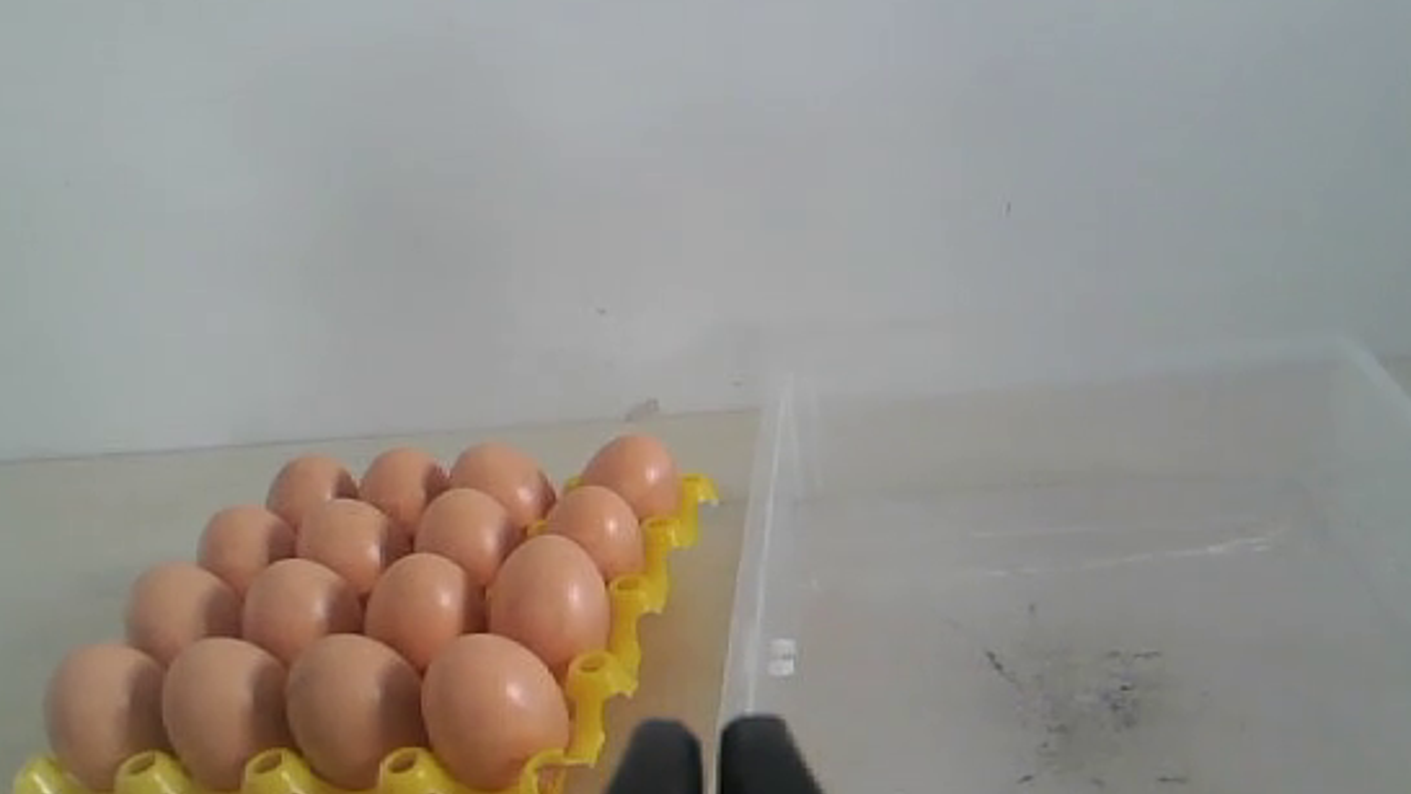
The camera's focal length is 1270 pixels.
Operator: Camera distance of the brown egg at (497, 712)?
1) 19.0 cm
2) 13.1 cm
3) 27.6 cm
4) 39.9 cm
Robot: 4
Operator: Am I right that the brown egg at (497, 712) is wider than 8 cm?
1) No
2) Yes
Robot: 1
